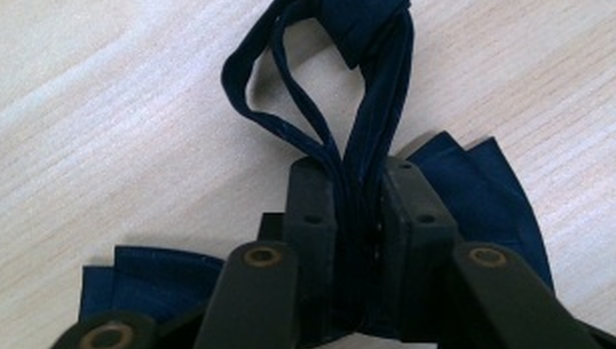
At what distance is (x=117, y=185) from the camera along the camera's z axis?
0.117m

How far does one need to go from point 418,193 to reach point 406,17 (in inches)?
1.48

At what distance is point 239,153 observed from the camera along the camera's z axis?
11.5cm

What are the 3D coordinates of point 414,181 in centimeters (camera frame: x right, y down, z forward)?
(2.2, 0.1, 8.8)

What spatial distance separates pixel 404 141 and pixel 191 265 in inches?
2.22

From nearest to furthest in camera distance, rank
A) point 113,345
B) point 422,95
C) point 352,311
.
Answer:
1. point 113,345
2. point 352,311
3. point 422,95

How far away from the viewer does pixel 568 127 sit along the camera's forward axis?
0.364 ft

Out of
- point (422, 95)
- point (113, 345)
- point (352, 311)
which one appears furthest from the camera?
point (422, 95)

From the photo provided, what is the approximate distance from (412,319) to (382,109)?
1.74 inches

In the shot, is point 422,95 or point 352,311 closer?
point 352,311

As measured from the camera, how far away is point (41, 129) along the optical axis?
0.389 feet

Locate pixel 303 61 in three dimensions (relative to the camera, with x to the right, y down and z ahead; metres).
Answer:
(-0.001, -0.030, 0.116)

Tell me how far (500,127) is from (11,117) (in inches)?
5.11

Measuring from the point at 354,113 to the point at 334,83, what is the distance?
14 mm

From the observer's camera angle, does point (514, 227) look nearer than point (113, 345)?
No

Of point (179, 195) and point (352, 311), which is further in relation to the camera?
point (179, 195)

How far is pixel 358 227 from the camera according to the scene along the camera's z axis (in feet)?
0.306

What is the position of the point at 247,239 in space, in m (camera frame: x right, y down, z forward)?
(-0.016, 0.017, 0.115)

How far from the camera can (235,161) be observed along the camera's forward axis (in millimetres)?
115

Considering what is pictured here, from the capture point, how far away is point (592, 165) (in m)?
0.110

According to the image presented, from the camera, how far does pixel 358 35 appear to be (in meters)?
0.094

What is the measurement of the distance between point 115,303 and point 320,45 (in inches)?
3.15

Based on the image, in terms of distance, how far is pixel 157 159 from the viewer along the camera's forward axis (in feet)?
0.382
